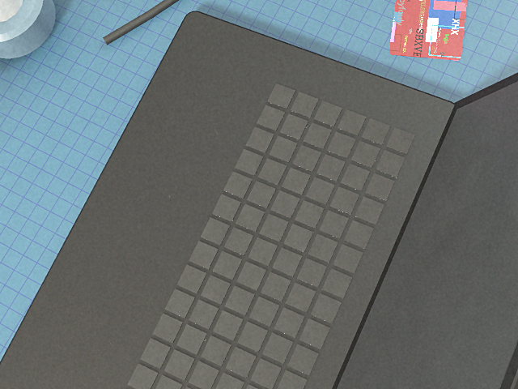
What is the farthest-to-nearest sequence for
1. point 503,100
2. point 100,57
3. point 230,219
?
point 100,57
point 230,219
point 503,100

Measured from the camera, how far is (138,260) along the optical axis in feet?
1.996

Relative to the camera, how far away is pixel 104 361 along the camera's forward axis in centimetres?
58.8

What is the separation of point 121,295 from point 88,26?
9.05 inches

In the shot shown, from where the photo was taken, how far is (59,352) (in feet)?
1.950

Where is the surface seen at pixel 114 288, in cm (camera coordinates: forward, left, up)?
(60.4, 10.3, -6.7)

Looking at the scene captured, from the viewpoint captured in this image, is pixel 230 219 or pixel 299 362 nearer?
pixel 299 362

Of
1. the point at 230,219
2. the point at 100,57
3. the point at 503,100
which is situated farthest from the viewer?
the point at 100,57

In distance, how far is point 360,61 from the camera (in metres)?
0.648

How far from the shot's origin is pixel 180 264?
603mm

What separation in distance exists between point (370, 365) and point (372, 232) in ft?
0.347

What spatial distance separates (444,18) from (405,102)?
0.082m

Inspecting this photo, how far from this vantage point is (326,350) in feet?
1.873

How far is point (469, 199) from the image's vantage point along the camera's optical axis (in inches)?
20.01

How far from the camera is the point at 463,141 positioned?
1.847ft

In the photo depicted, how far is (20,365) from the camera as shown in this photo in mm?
595

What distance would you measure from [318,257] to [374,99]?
0.126m

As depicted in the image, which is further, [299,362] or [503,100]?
[299,362]

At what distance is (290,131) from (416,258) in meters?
0.144

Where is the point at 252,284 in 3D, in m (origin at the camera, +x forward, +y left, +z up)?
(0.591, 0.004, -0.062)

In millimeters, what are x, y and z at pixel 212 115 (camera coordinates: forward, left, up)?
(637, 35, 59)

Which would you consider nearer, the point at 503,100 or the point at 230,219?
the point at 503,100

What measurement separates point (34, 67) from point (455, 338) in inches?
16.28
